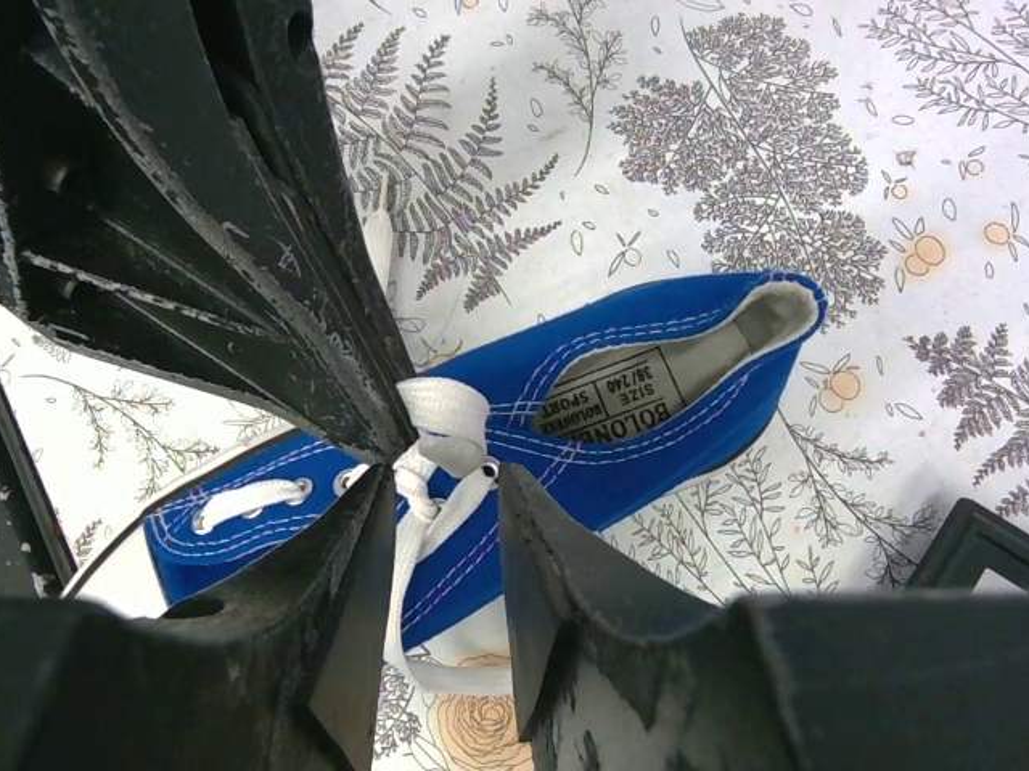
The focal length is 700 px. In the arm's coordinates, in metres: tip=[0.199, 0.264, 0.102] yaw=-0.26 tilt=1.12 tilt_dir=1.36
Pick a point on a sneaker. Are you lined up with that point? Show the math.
Sneaker: pixel (634, 389)
Spot straight below the gripper: (461, 495)
Error right in the image ≈ 0.053 m
Error up in the image ≈ 0.038 m
Image right, in the arm's axes = (cos(yaw), sin(yaw)) = (cos(-0.26), sin(-0.26)) = (0.966, -0.257)
Image up, in the arm's axes = (-sin(yaw), cos(yaw)) = (0.257, 0.966)
Move = error right × image right + error up × image up = 0.053 × (0.966, -0.257) + 0.038 × (0.257, 0.966) = (0.061, 0.023) m
Target = tip + move = (0.199, 0.264) + (0.061, 0.023) = (0.260, 0.287) m
Distance to move = √(0.061² + 0.023²) = 0.065 m
Lined up (within 0.02 m)? 0.065 ≥ 0.02, so no
